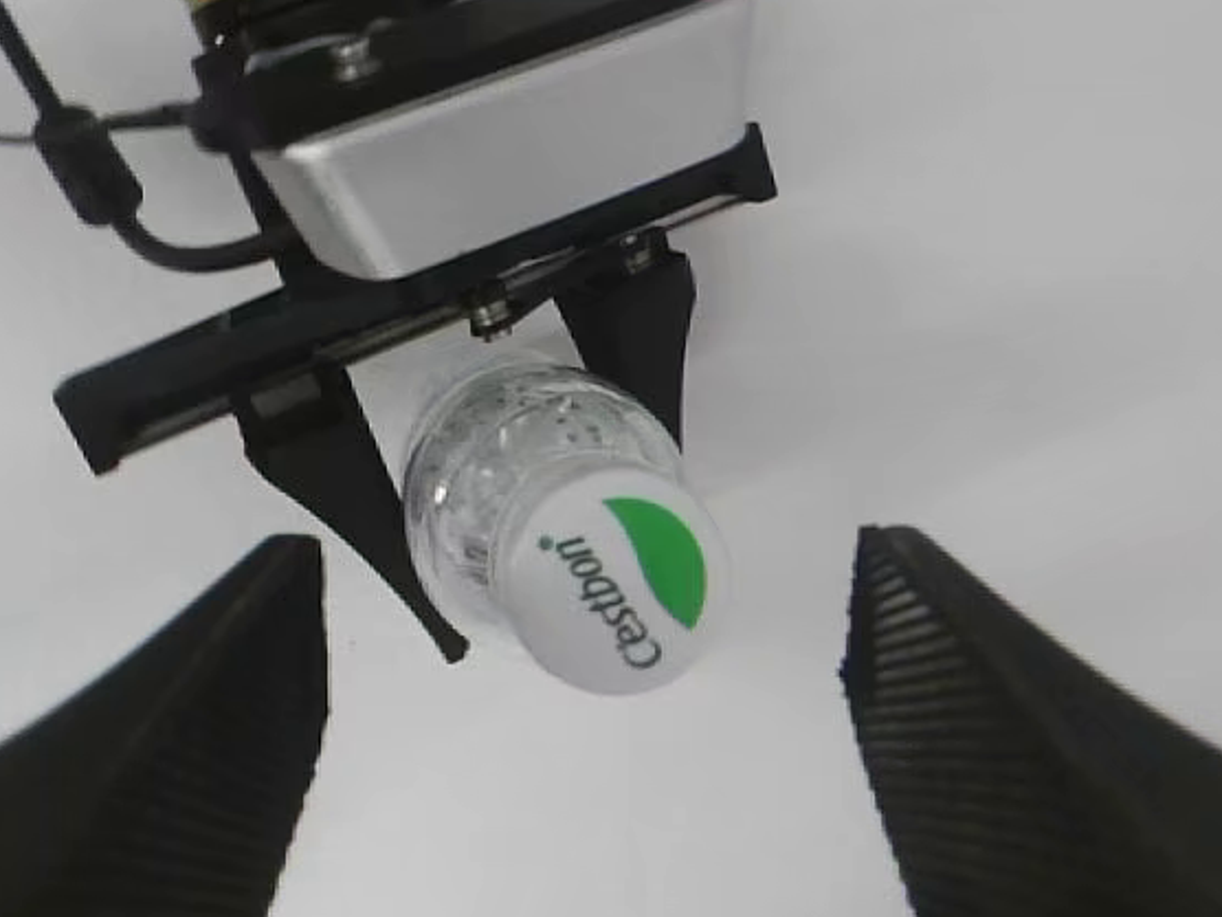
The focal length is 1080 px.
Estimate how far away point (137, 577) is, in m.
0.311
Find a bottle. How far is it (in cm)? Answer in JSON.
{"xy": [561, 533], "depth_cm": 13.8}
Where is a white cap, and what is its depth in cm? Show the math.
Pixel: (609, 568)
Edges: (541, 495), (691, 664)
Size in pixels = √((691 − 541)² + (664 − 495)²) = 226 px
Actual size ≈ 3.0 cm
Distance from the camera = focal length × actual size / size in pixels = 1080 × 3.0 / 226 = 14.3 cm
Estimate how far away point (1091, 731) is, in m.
0.079
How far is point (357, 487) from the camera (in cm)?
21.6
